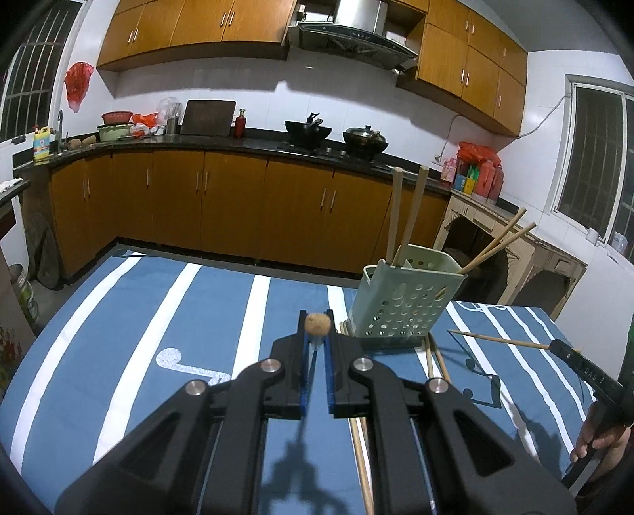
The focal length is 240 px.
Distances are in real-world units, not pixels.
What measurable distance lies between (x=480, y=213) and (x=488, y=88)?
1.20 metres

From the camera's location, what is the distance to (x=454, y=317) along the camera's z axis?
1.461ft

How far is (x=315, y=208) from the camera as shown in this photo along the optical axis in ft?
4.72

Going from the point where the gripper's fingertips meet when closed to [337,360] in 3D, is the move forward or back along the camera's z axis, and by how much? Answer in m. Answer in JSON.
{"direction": "back", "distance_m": 0.050}

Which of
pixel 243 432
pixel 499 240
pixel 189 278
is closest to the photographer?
pixel 243 432

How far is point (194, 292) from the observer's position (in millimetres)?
354

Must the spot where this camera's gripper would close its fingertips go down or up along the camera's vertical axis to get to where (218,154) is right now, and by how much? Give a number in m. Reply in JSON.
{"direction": "up", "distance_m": 0.632}

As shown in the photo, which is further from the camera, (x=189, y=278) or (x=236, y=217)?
(x=236, y=217)

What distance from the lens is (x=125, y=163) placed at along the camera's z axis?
45.45 inches

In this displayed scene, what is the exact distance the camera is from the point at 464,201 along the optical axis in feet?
4.05

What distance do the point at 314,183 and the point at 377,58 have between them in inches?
44.71

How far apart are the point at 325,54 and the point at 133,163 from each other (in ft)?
5.29

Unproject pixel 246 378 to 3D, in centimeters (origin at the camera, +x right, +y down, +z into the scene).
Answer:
(-2.2, 3.7, 6.6)

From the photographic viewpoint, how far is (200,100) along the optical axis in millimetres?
1465

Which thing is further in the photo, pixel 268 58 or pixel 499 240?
pixel 268 58

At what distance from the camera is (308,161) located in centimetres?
129.9

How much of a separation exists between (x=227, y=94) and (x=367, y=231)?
1.52 metres

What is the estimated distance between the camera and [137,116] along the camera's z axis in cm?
134.9

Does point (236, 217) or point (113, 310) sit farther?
point (236, 217)

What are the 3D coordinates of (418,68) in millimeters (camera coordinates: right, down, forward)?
(696, -1303, 1178)

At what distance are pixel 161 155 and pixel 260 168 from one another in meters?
0.66

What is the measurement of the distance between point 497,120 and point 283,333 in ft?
7.20

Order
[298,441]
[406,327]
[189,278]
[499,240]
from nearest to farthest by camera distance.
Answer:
[298,441], [499,240], [406,327], [189,278]

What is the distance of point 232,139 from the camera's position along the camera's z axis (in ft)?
4.86

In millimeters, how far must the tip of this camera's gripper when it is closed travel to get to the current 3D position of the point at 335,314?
267

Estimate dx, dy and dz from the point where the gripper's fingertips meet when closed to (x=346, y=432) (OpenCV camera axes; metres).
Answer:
(0.033, 0.153, 0.083)

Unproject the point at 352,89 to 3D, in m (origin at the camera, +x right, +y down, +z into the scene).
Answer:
(0.283, -1.319, 1.557)
